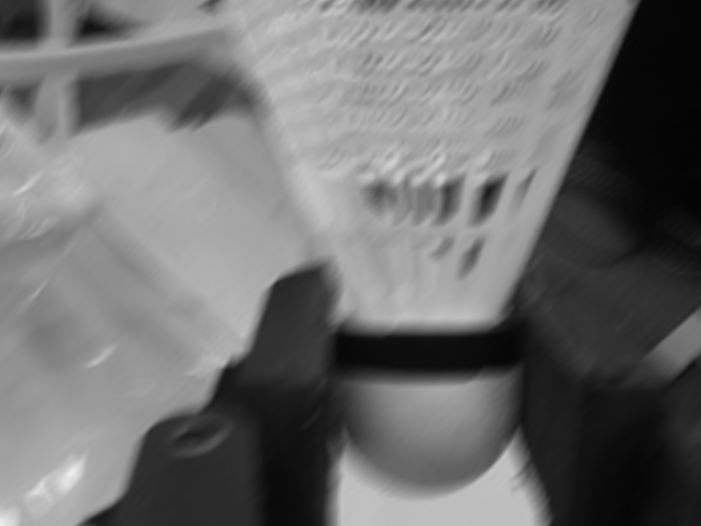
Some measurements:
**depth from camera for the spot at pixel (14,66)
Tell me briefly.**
About 19.9 centimetres from the camera.

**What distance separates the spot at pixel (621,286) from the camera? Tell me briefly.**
Roughly 153.8 centimetres from the viewpoint.

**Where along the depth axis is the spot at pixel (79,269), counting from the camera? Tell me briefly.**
It's 40.9 centimetres away.

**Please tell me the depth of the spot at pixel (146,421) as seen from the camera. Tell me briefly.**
Somewhere near 34.3 centimetres.

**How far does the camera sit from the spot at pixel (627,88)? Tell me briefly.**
Roughly 170.0 centimetres from the viewpoint.

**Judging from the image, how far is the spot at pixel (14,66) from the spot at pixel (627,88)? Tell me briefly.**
172.7 centimetres or so.

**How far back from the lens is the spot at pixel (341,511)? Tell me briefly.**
Somewhere near 32.7 centimetres.

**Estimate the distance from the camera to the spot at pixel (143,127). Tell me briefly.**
Roughly 52.9 centimetres from the viewpoint.

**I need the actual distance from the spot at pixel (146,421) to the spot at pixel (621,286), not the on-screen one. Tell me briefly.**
I get 138.5 centimetres.

